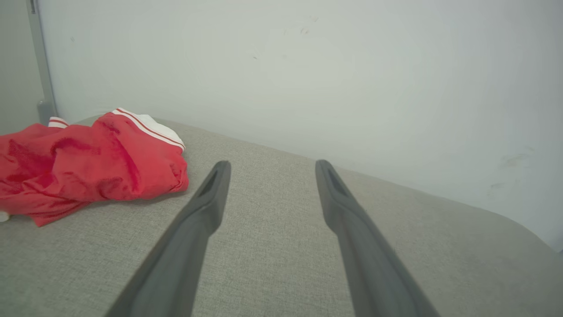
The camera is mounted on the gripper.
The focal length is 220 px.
the point at (x=447, y=252) distance from lens ... 0.327 metres.
point-to-point distance the point at (x=447, y=252)–the point at (x=217, y=177) ... 0.402 metres.
the point at (x=462, y=74) or the point at (x=217, y=177) farther away ... The point at (x=462, y=74).
the point at (x=302, y=137) vs the point at (x=415, y=257) nearer camera ... The point at (x=415, y=257).
depth at the point at (x=117, y=100) ... 0.636 metres.
the point at (x=463, y=148) camera distance ... 0.624 metres.
the point at (x=117, y=100) distance from the point at (x=462, y=74) ... 0.967 metres.
